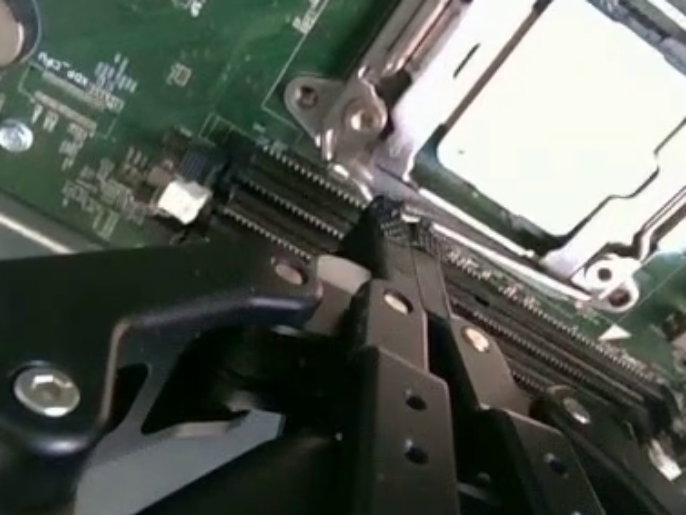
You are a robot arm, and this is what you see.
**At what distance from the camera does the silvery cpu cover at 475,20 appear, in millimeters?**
142 mm

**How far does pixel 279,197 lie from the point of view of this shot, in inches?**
6.8 in

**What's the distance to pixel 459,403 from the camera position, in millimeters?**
107 mm

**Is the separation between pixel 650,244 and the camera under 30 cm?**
yes

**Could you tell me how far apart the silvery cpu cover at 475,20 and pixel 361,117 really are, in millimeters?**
31 mm

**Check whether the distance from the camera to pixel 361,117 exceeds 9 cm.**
yes

